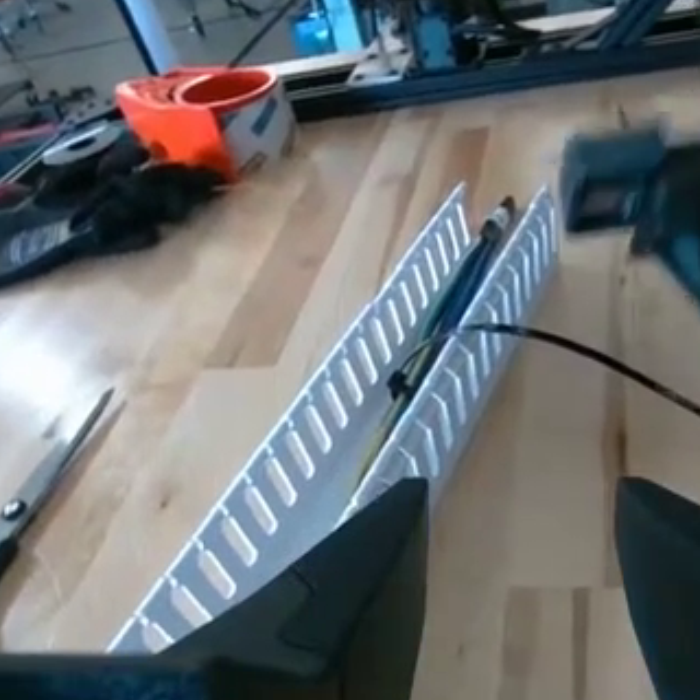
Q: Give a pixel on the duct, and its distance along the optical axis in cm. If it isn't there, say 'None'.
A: 340,405, 30 centimetres
